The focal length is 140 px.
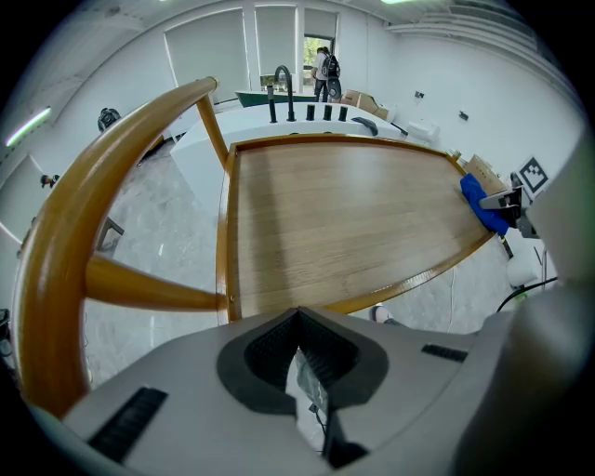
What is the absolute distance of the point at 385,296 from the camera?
0.118 meters

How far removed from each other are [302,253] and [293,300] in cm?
4.9

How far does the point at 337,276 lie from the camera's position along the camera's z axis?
0.451ft

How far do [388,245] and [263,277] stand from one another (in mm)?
148

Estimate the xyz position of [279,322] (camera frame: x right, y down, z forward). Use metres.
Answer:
(-0.011, 0.054, 0.085)

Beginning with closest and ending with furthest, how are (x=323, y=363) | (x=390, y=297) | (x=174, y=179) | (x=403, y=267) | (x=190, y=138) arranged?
1. (x=323, y=363)
2. (x=390, y=297)
3. (x=403, y=267)
4. (x=190, y=138)
5. (x=174, y=179)

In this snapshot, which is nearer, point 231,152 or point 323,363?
point 323,363

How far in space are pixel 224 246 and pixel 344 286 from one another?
0.128m

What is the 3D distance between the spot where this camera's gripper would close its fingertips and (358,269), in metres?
0.069

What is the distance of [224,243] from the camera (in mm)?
136

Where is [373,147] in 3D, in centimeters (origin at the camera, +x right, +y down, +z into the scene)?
(16.9, -20.5, 25.5)

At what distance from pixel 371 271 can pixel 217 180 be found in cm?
93.7

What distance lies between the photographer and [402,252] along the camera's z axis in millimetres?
149

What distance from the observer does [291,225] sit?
163 millimetres

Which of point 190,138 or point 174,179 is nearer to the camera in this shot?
point 190,138

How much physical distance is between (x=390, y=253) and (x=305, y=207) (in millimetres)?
117

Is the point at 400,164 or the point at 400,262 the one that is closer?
the point at 400,262

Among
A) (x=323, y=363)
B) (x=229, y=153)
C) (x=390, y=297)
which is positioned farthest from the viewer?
(x=229, y=153)

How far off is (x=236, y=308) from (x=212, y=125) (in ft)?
0.812

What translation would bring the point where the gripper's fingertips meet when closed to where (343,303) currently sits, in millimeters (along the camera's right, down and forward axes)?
(35, 5, 9)

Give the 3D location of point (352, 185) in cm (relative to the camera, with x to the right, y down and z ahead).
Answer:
(8.5, -8.2, 19.6)

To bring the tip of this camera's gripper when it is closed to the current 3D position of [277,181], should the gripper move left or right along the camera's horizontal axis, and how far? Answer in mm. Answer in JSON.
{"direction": "left", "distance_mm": 36}

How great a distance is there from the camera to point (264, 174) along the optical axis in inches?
7.96

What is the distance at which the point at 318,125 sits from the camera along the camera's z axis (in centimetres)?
64.4

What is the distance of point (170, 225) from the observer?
0.977 meters

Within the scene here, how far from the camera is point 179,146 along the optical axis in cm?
54.0

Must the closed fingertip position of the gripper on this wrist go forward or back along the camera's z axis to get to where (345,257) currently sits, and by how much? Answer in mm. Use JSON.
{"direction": "forward", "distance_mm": 36}
